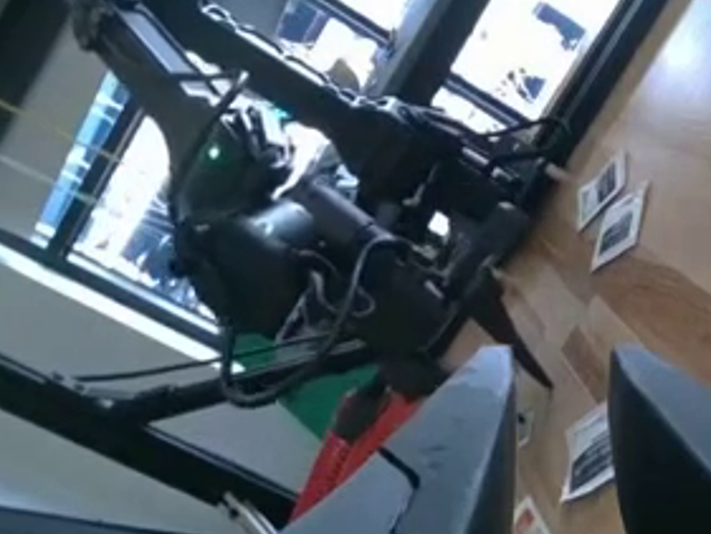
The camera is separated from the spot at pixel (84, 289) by 299cm.
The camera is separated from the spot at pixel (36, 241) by 298cm.
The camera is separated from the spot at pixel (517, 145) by 76cm.
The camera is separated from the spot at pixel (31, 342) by 275cm.
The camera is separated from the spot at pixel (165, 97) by 58cm.
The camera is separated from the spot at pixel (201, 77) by 58cm.
